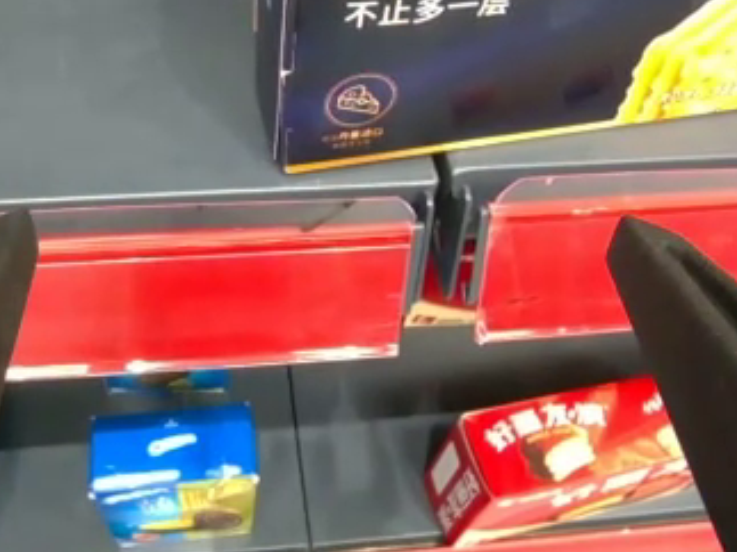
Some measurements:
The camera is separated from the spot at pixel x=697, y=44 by 19.1 centimeters.
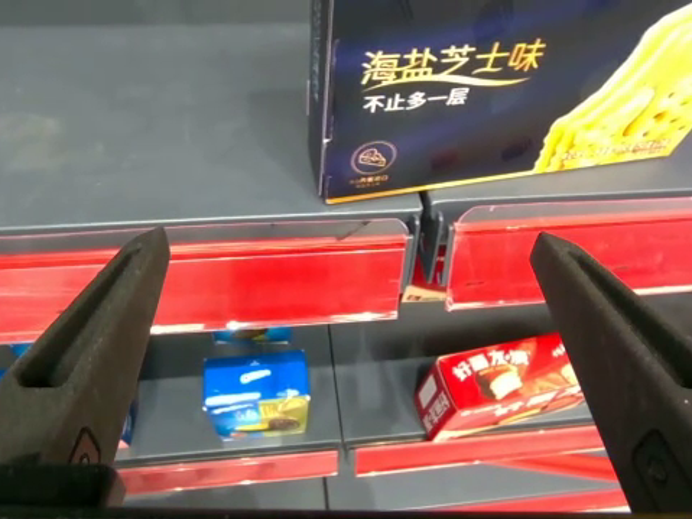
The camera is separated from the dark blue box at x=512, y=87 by 16.5 centimeters.
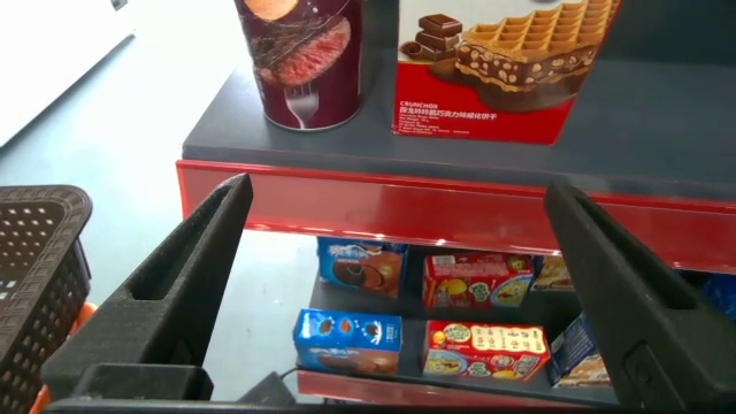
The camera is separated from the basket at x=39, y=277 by 23.8 centimeters.
